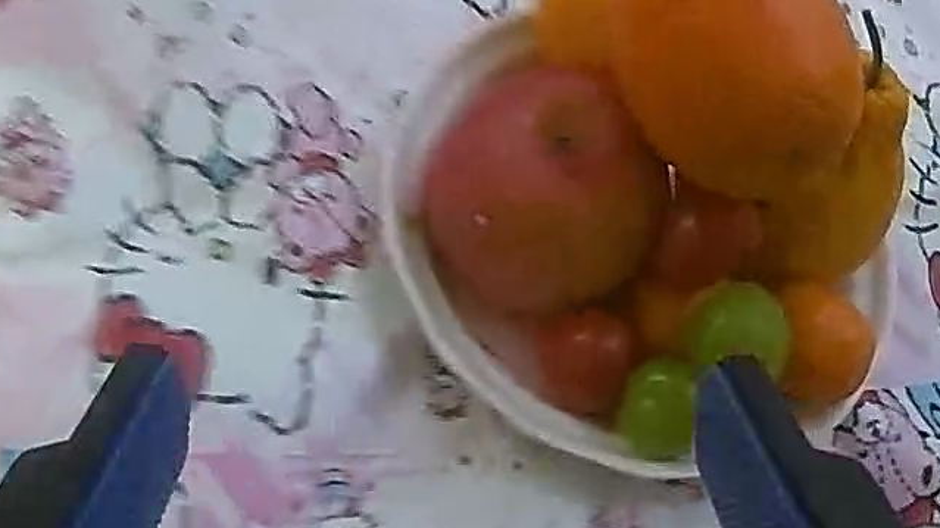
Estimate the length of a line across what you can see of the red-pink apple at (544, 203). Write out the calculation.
True span ≈ 7.5 cm
Edges: (475, 95), (602, 294)
Apparent span = √((602 - 475)² + (294 - 95)²) = 236 px
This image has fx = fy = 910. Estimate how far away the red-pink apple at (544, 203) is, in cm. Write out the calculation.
Depth = focal length · true span / apparent span = 910 · 7.5 / 236 = 28.9 cm
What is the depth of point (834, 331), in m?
0.268
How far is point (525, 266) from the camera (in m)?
0.276
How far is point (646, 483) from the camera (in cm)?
28.2
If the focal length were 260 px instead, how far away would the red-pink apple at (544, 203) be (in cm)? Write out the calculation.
Depth = focal length · true span / apparent span = 260 · 7.5 / 236 = 8.3 cm
